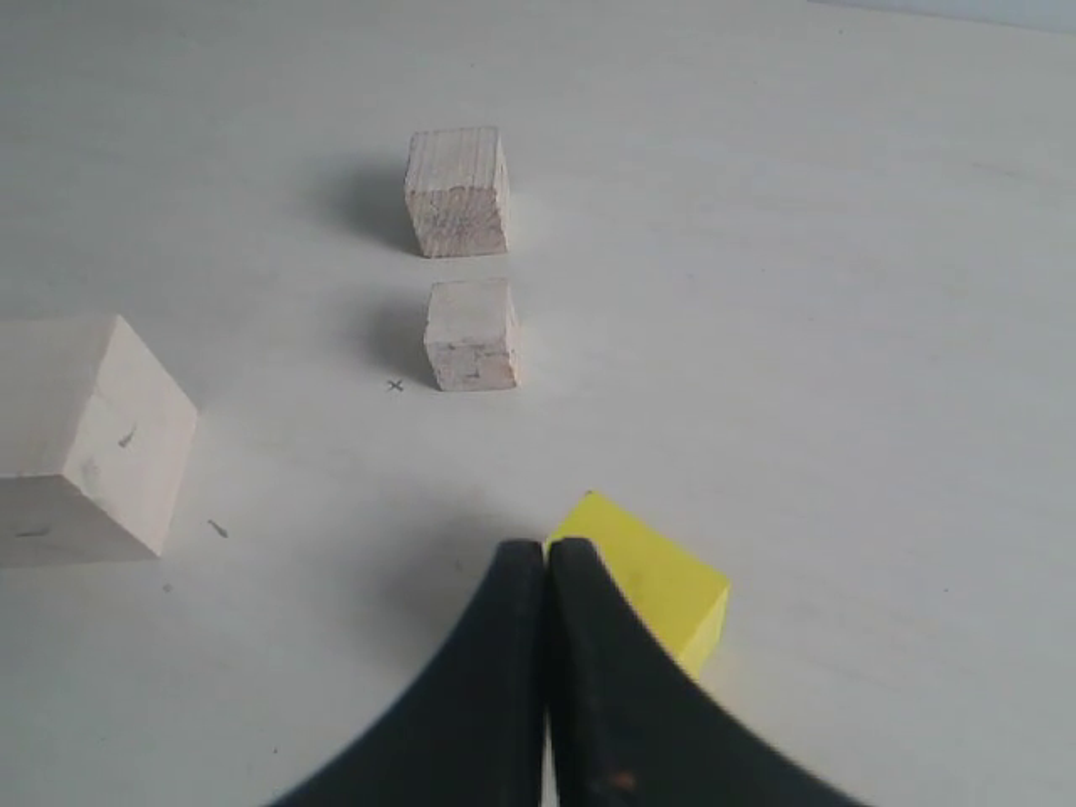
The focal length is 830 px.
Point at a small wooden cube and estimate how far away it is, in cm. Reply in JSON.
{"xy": [458, 175], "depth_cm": 43.2}
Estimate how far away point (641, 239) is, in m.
0.459
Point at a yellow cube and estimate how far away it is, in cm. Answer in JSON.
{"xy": [678, 596], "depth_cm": 27.8}
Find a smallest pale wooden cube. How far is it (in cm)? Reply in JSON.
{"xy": [473, 327], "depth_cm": 38.9}
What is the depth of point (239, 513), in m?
0.390
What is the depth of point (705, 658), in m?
0.318
